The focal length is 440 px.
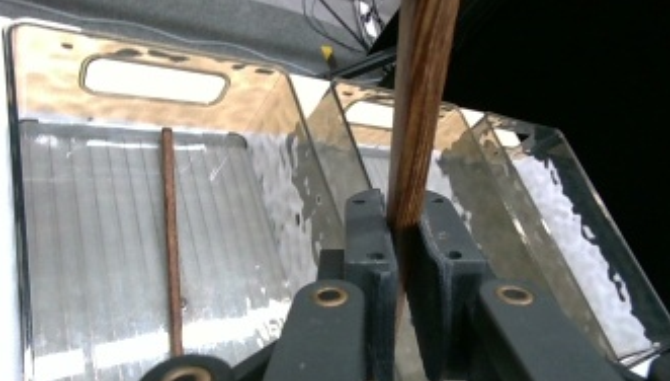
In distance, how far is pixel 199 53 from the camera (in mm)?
274

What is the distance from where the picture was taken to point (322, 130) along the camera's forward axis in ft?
1.076

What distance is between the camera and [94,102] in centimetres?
27.8

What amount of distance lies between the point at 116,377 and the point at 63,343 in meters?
0.030

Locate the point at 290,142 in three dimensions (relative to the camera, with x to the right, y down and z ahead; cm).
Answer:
(-2.9, -3.2, 29.9)

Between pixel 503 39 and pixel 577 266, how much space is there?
1.088 metres

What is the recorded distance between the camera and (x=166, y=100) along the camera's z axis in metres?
0.296

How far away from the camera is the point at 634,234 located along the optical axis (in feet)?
3.584

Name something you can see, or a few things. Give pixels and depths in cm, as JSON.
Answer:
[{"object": "wooden chopstick", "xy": [422, 82], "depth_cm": 7.4}]

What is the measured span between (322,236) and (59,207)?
149 mm

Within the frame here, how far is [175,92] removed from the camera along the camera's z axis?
0.958 ft

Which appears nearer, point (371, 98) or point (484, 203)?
point (371, 98)

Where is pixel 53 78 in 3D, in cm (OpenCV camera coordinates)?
(-15.7, -6.3, 25.3)

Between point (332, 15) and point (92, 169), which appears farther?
point (332, 15)

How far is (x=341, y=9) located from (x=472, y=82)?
0.647 meters

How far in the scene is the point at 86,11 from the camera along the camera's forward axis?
50.58 inches

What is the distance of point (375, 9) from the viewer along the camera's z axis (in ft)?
6.015

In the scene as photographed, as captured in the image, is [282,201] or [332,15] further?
[332,15]
